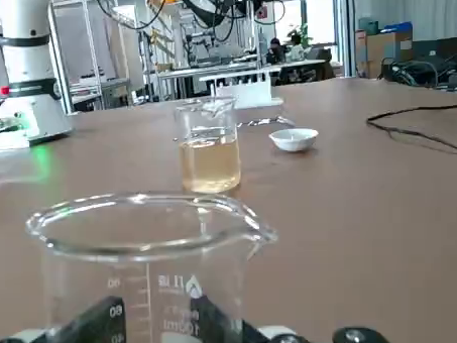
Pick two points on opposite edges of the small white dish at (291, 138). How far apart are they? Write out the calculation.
Physical span ≈ 5.8 cm
Opposite edges: (272, 140), (315, 140)
Span in the image = 315 - 272 = 43 px
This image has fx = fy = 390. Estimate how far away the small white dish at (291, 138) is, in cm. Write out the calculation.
Distance = focal length * physical span / span in the image = 390 * 5.8 / 43 = 52.6 cm
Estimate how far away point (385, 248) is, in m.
0.279
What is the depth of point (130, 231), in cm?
14.7
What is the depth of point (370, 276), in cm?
24.9
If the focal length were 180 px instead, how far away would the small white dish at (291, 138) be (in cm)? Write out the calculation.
Distance = focal length * physical span / span in the image = 180 * 5.8 / 43 = 24.3 cm
